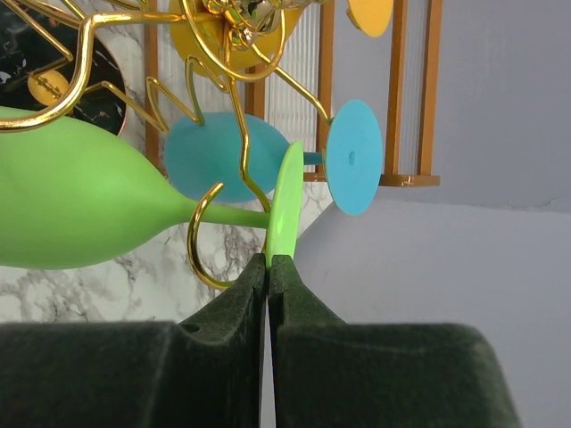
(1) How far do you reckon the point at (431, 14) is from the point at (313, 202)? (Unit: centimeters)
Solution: 43 cm
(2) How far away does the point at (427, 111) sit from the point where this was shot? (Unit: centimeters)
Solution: 37 cm
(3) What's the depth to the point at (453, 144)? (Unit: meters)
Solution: 0.66 m
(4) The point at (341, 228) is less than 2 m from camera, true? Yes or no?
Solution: yes
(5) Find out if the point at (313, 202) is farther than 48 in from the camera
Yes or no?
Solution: no
